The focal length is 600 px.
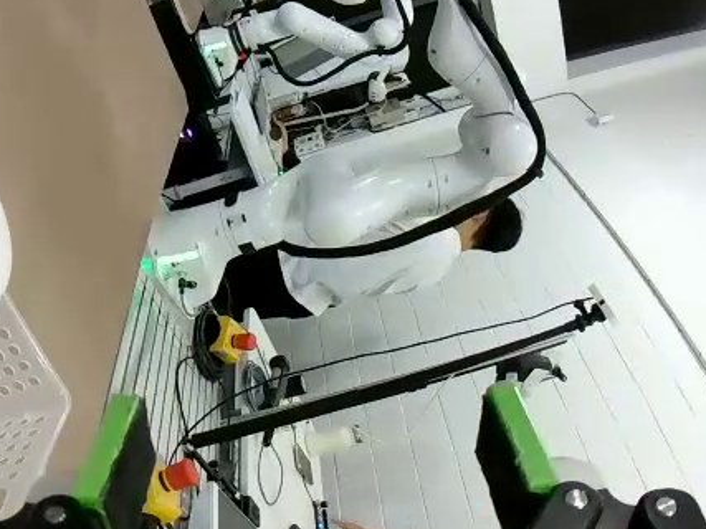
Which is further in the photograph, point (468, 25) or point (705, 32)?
point (705, 32)

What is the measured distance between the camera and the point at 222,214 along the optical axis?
1.038 metres

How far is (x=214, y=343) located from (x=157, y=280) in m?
0.220

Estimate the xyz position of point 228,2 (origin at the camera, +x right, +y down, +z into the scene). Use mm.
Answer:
(-545, -1169, 2455)

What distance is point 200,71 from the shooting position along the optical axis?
2016mm

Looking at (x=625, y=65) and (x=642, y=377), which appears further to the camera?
(x=625, y=65)

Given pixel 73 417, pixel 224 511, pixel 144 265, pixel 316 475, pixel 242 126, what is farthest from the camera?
pixel 242 126

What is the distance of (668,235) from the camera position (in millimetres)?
3457

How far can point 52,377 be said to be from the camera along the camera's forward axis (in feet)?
1.015

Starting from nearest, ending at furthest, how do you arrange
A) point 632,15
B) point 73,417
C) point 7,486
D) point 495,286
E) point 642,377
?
point 7,486 → point 73,417 → point 642,377 → point 495,286 → point 632,15

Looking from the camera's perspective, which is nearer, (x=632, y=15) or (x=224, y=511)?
(x=224, y=511)

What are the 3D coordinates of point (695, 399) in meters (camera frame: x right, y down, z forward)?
(1.722, 0.686, 2.619)

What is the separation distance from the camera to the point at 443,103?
210.96 inches

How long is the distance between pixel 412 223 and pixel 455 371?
0.329 metres

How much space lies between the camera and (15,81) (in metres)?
0.473

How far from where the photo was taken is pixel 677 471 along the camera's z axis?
2392 mm

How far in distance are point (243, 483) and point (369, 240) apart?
51.5cm

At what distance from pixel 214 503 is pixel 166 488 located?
17.0 cm

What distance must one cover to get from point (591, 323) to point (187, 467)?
594 millimetres

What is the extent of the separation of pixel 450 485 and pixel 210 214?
2125mm

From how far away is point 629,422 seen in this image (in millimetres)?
2667

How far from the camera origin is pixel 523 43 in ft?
16.441

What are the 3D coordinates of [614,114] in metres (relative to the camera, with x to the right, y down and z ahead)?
(2.207, -1.228, 4.595)
